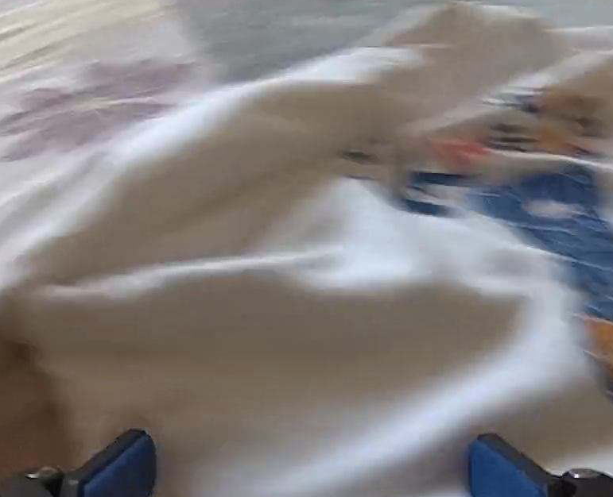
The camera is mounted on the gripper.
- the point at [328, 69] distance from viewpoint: 26 centimeters
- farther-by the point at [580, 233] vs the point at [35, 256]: 5 centimeters
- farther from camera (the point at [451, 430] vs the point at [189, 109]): the point at [189, 109]
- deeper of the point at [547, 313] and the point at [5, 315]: the point at [547, 313]
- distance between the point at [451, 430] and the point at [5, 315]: 13 centimeters
